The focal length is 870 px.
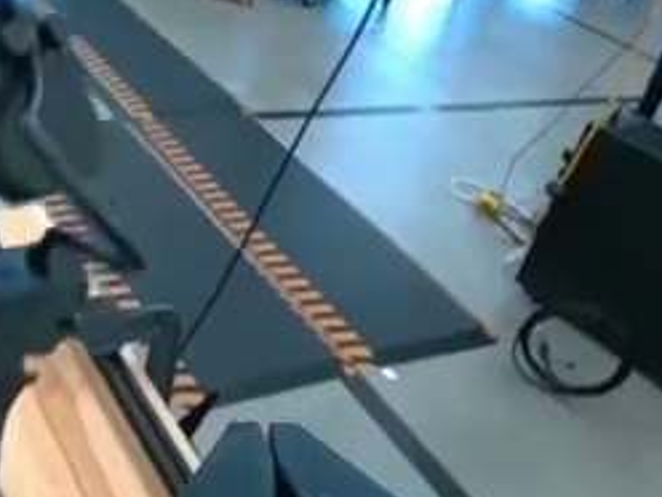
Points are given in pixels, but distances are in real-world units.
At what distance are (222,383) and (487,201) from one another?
160.7 cm

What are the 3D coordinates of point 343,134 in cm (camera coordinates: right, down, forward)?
(3.2, -46.5, 368.6)

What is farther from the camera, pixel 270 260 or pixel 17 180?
pixel 270 260

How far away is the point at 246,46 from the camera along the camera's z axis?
169.29 inches

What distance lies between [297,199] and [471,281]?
26.06 inches

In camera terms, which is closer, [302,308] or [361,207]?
[302,308]

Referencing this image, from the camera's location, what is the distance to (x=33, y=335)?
14.63 inches

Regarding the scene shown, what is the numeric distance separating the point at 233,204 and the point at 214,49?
1.474 metres

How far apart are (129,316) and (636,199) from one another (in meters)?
2.030

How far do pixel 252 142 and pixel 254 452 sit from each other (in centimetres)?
335.1

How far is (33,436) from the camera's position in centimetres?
69.4

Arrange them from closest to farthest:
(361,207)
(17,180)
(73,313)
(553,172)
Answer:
(17,180)
(73,313)
(361,207)
(553,172)

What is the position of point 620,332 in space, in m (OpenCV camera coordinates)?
(0.828, 0.251, 2.687)

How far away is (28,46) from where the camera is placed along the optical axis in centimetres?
33.5

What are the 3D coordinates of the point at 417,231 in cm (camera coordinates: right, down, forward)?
(28.4, -5.6, 310.6)

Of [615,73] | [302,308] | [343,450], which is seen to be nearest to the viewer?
[343,450]

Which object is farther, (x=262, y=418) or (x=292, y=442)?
(x=262, y=418)

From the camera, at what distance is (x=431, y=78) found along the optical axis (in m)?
4.501

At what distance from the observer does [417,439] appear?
2.175 metres

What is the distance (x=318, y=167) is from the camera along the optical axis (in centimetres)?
335.8

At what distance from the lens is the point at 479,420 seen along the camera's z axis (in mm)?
2306

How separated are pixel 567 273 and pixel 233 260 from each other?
100.9 cm

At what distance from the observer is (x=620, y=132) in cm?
258.0
